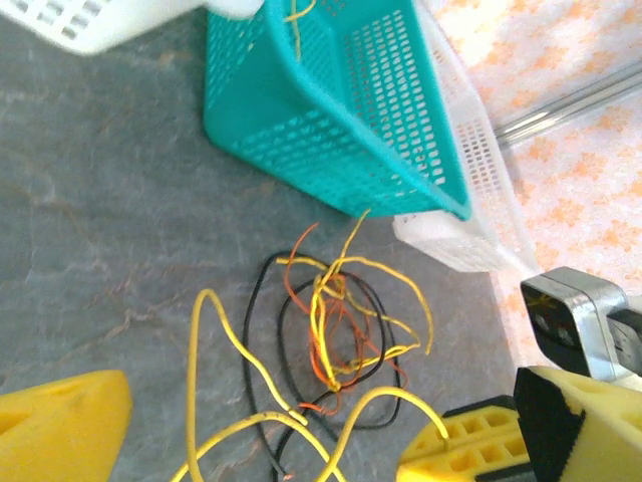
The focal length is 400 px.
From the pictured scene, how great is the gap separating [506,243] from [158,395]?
53.6 cm

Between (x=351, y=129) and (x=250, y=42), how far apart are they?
0.08m

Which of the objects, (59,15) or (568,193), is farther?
(568,193)

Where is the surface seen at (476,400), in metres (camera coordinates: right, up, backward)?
(0.208, -0.204, -0.506)

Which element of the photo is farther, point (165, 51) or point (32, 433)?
point (165, 51)

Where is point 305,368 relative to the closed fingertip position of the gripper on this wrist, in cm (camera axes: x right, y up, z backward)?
(-0.9, -5.5, -18.6)

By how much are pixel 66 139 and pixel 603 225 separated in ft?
2.62

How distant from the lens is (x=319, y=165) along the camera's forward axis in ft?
0.94

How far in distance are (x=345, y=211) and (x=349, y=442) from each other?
0.20 metres

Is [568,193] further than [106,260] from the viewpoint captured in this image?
Yes

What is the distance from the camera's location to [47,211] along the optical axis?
0.18m

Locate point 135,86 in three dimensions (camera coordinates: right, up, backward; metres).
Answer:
(-0.112, 0.096, -0.244)

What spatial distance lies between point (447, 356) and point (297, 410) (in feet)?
0.92

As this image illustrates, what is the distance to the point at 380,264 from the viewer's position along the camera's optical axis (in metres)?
0.39

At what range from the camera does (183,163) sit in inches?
9.99

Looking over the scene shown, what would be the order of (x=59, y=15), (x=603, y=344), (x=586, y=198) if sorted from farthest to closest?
(x=586, y=198)
(x=59, y=15)
(x=603, y=344)

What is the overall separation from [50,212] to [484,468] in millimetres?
221

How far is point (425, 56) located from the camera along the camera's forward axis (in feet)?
1.44

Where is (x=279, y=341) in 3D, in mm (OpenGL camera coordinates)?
(-25, -68, -267)

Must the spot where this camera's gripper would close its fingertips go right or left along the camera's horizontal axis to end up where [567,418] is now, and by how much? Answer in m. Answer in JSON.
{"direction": "right", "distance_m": 0.047}

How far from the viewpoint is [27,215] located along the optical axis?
0.570 ft

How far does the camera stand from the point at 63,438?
0.239 feet

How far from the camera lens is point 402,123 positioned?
0.42 meters

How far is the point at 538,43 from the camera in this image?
0.64m

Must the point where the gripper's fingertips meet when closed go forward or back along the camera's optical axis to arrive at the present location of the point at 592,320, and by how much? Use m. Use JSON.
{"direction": "forward", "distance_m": 0.062}

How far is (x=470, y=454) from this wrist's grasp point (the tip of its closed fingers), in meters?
0.12

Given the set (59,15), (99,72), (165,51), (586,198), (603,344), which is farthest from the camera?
(586,198)
